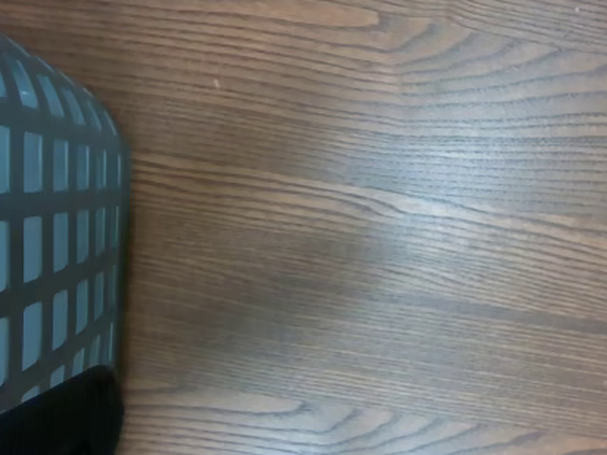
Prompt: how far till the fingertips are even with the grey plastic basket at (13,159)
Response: 10.0 centimetres.

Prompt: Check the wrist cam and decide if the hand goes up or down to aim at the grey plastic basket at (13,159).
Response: Up.

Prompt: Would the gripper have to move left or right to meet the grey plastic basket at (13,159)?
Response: Left.

